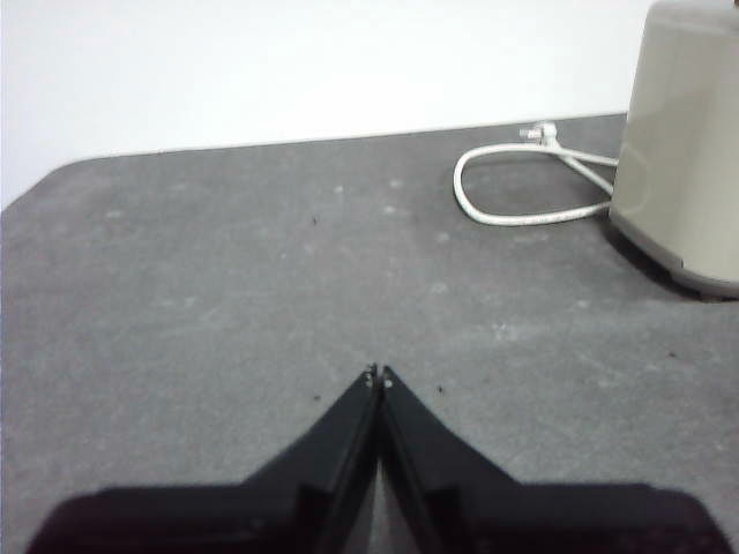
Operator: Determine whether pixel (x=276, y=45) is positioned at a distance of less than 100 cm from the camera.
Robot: yep
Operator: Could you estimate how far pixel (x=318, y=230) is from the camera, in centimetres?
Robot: 50 cm
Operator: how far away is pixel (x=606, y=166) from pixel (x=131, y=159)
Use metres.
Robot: 0.61 m
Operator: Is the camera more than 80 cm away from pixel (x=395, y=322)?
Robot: nope
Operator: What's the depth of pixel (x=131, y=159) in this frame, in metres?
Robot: 0.72 m
